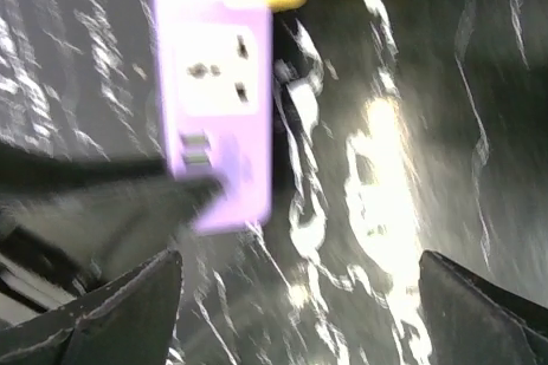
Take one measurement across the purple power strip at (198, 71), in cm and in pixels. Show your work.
Real span ≈ 5.0 cm
Opposite edges: (158, 74), (270, 66)
Span in the image = √((270 − 158)² + (74 − 66)²) = 112 px
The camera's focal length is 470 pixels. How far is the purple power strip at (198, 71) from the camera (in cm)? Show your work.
Distance from the camera = focal length × real span ÷ span in the image = 470 × 5.0 ÷ 112 = 21.0 cm
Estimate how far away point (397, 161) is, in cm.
22.0
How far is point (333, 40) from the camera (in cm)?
21.8
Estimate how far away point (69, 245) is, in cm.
20.4
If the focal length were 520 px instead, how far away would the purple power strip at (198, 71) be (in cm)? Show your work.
Distance from the camera = focal length × real span ÷ span in the image = 520 × 5.0 ÷ 112 = 23.2 cm
